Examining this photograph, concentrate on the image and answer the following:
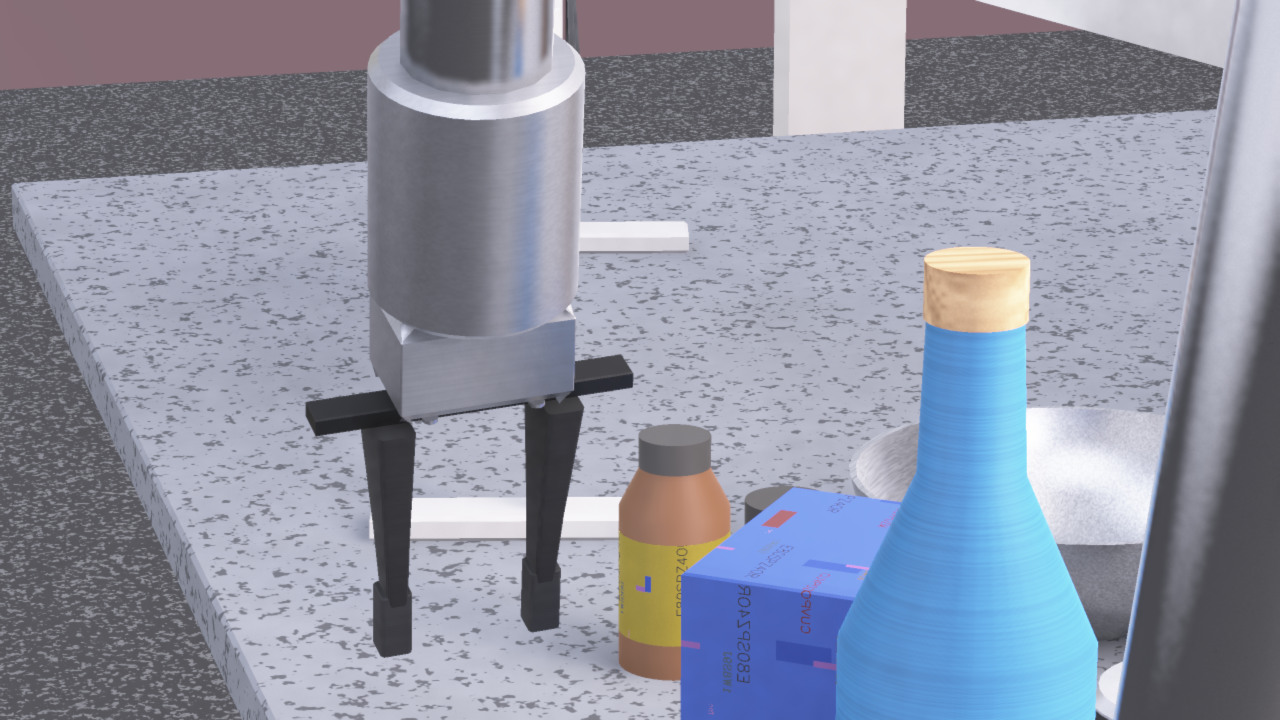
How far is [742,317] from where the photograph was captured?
217.6 cm

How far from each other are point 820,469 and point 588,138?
369.0cm

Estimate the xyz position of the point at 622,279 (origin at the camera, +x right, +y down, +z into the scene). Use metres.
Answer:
(-0.010, -0.045, 2.250)

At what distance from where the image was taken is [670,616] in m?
1.65

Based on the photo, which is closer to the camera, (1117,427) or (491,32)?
(491,32)

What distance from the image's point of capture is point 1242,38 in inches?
33.82

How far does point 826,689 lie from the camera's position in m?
1.23

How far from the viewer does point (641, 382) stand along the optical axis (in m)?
2.06

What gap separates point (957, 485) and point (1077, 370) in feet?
3.12

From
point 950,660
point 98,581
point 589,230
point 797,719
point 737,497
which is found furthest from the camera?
point 98,581

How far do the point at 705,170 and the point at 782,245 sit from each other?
18.6 cm

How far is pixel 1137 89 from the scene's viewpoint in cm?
589.2

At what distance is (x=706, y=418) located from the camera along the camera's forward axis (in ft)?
6.56

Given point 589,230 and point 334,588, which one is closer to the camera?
point 334,588

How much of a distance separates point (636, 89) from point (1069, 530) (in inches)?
162.50

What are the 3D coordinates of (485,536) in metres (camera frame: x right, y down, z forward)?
(-0.070, 0.080, 1.818)

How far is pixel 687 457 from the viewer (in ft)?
5.36
